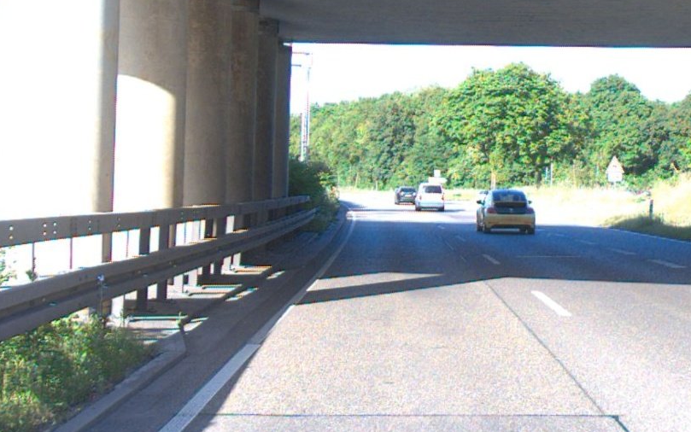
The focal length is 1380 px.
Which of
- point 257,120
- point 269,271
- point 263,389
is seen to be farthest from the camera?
point 257,120

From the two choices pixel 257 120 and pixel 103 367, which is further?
pixel 257 120

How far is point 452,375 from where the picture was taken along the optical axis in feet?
38.4

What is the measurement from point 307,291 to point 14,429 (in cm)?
1339

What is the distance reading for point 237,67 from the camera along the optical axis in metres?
30.6

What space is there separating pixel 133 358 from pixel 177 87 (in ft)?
30.1

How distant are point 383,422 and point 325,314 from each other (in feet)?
26.6

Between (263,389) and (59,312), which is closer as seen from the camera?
(59,312)

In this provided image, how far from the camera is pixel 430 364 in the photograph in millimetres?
12400

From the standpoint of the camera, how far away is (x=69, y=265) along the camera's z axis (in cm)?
1245

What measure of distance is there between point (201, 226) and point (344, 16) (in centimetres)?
1414

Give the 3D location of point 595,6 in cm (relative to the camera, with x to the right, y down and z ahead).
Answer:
(534, -427, 2906)

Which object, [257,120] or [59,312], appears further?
[257,120]

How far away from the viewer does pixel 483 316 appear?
17182 mm

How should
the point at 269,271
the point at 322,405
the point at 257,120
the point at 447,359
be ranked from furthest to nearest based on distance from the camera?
the point at 257,120 → the point at 269,271 → the point at 447,359 → the point at 322,405

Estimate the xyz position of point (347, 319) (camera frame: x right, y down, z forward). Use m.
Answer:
(0.02, 1.20, 16.80)

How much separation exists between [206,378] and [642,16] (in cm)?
2109

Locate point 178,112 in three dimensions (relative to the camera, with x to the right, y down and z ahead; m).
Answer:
(-2.42, -1.44, 20.24)

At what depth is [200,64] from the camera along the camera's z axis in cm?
2520

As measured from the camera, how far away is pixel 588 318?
17.0 m

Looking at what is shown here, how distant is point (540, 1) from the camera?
94.6 feet

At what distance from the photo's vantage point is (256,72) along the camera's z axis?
3089 cm

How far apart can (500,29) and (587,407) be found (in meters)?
25.5
